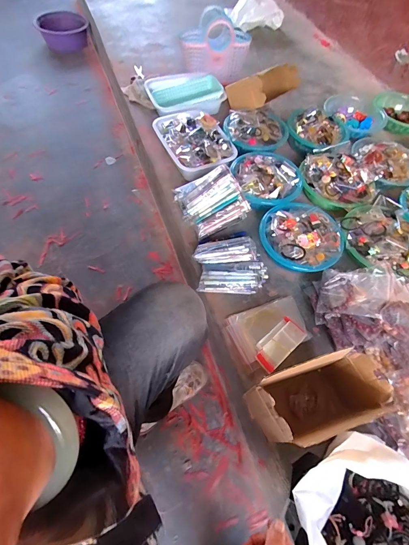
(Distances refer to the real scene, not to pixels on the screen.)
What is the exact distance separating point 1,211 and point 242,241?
36.70 inches

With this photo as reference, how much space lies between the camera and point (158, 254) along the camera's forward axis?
1057 millimetres

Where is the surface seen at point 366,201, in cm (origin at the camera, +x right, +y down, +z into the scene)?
(47.7, -21.0, 87.8)

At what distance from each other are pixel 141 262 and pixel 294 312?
0.536 meters

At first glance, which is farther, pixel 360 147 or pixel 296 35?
pixel 296 35

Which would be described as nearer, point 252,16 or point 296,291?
point 296,291

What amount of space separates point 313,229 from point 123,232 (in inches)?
26.03

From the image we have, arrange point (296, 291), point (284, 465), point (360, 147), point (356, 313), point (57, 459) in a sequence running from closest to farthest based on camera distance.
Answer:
point (57, 459)
point (284, 465)
point (356, 313)
point (296, 291)
point (360, 147)

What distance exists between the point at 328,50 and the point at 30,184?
1.573 metres

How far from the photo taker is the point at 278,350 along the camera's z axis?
70.1cm

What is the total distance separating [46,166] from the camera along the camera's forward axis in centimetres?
121.0

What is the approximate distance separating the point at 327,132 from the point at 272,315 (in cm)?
69.9

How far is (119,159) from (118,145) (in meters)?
0.110

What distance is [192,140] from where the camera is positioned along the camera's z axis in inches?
37.80

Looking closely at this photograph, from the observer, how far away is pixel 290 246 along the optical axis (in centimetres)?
77.8

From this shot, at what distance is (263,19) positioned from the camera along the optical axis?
55.80 inches

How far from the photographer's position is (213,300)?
770 mm

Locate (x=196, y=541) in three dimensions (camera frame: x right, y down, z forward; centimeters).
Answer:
(-1.9, 60.8, 67.1)

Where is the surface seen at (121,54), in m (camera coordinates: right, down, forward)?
(-0.357, -0.936, 1.280)

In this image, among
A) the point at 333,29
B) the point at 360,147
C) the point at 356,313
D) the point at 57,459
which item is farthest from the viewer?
the point at 333,29

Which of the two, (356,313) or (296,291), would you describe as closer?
(356,313)

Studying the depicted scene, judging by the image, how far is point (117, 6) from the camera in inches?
58.14

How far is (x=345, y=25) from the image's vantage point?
144.1 centimetres
